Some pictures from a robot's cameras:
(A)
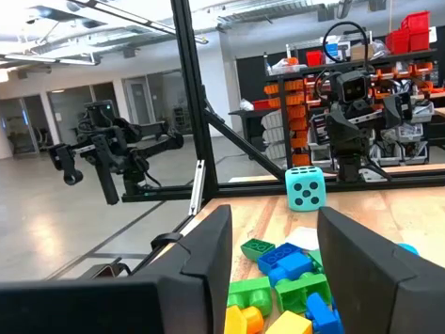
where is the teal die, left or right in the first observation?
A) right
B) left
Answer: A)
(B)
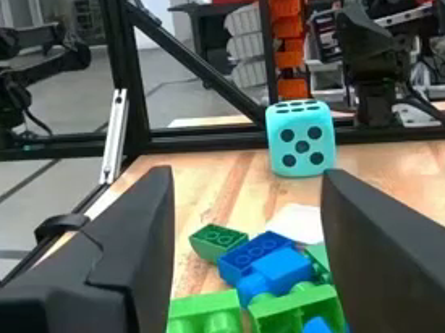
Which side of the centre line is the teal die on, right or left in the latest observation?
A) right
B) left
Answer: A)
